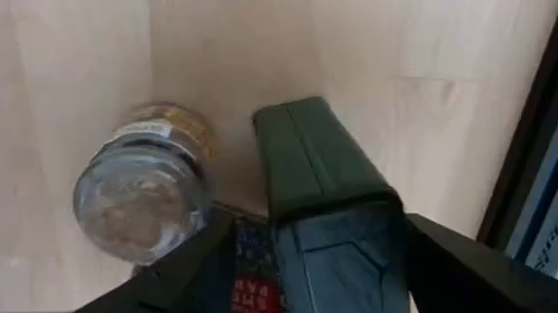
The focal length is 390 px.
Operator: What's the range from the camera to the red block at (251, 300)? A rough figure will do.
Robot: About 14 cm.
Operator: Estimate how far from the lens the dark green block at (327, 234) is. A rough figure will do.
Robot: About 8 cm.
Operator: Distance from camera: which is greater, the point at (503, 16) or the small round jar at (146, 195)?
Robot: The point at (503, 16).
